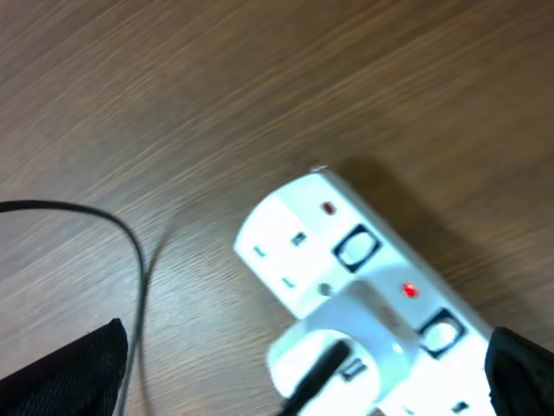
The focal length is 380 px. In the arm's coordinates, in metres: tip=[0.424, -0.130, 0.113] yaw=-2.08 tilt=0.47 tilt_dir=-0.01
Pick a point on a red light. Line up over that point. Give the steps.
Red light: at (409, 289)
Spot straight below the gripper: (352, 273)
Offset right in the image ≈ 0.027 m
Offset up in the image ≈ -0.007 m
Image right, in the arm's axes = (cos(yaw), sin(yaw)) = (cos(-2.08), sin(-2.08)) = (-0.487, -0.873)
Image up, in the arm's axes = (-sin(yaw), cos(yaw)) = (0.873, -0.487)
Move = offset right × image right + offset up × image up = 0.027 × (-0.487, -0.873) + (-0.007) × (0.873, -0.487) = (-0.019, -0.020) m
New position = tip + move = (0.424, -0.130) + (-0.019, -0.020) = (0.405, -0.150) m
Distance to move = √((-0.019)² + (-0.020)²) = 0.028 m
Already lined up (within 0.02 m)? 0.028 ≥ 0.02, so no
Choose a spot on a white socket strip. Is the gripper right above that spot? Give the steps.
White socket strip: at (316, 242)
Spot straight below the gripper: (352, 273)
Offset right in the image ≈ -0.019 m
Offset up in the image ≈ 0.016 m
Image right, in the arm's axes = (cos(yaw), sin(yaw)) = (cos(-2.08), sin(-2.08)) = (-0.487, -0.873)
Image up, in the arm's axes = (-sin(yaw), cos(yaw)) = (0.873, -0.487)
Move = offset right × image right + offset up × image up = -0.019 × (-0.487, -0.873) + 0.016 × (0.873, -0.487) = (0.023, 0.009) m
New position = tip + move = (0.424, -0.130) + (0.023, 0.009) = (0.447, -0.121) m
Distance to move = √(0.023² + 0.009²) = 0.025 m
Lined up (within 0.02 m)? 0.025 ≥ 0.02, so no
